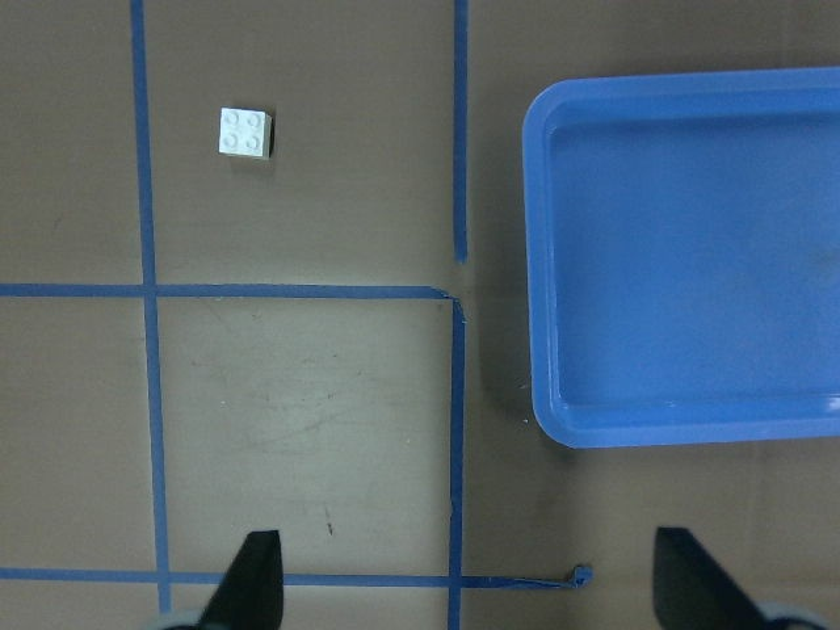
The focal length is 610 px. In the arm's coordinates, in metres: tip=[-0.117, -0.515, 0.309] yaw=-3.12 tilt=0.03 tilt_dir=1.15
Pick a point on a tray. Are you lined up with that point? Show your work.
Tray: at (684, 190)
Where the gripper would land: (443, 338)
Error right in the picture: about 0.181 m
Error up in the picture: about 0.113 m
Picture right, in the arm's axes = (cos(yaw), sin(yaw)) = (cos(-3.12), sin(-3.12)) = (-1.000, -0.022)
Picture up, in the arm's axes = (-sin(yaw), cos(yaw)) = (0.022, -1.000)
Move = error right * picture right + error up * picture up = 0.181 * (-1.000, -0.022) + 0.113 * (0.022, -1.000) = (-0.179, -0.117) m
Goal = tip + move = (-0.117, -0.515) + (-0.179, -0.117) = (-0.296, -0.632) m
Distance to move = sqrt((-0.179)^2 + (-0.117)^2) = 0.214 m
Lined up (within 0.02 m)? 0.214 >= 0.02, so no
